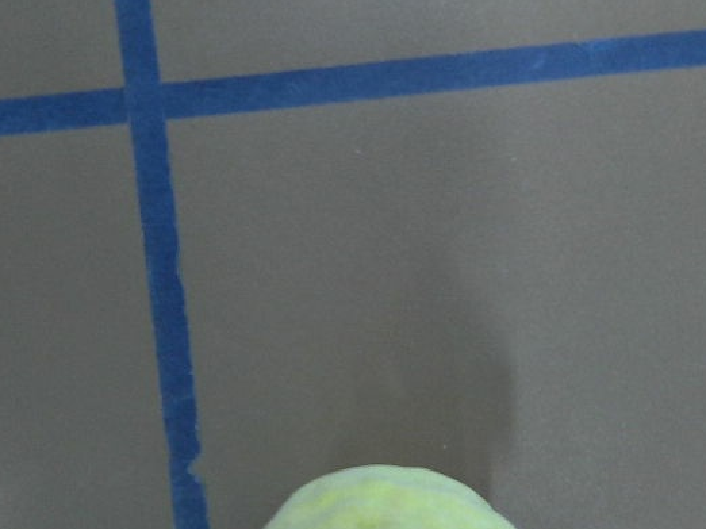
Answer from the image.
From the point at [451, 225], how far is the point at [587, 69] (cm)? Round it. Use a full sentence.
Taking depth into account, the point at [451, 225] and the point at [587, 69] are 6 cm apart.
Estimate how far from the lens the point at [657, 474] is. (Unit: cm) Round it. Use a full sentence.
The camera sees the point at [657, 474] at a depth of 18 cm.
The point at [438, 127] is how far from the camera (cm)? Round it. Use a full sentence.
The z-distance from the camera to the point at [438, 127] is 18 cm.
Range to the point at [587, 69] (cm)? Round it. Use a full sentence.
From where the picture was taken, the point at [587, 69] is about 18 cm away.
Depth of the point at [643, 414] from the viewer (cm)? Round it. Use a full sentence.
The estimated depth of the point at [643, 414] from the camera is 18 cm.
